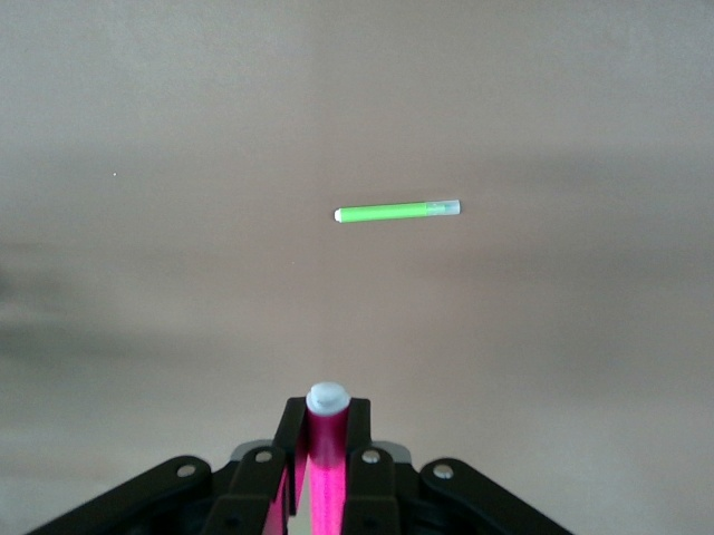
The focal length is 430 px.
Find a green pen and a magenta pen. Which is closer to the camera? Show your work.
Green pen: at (353, 214), depth: about 46.9 cm
Magenta pen: at (328, 398), depth: about 14.6 cm
Depths: 14.6 < 46.9
Closer: magenta pen
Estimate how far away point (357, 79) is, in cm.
41.9
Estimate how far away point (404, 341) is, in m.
0.53
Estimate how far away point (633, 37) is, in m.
0.39
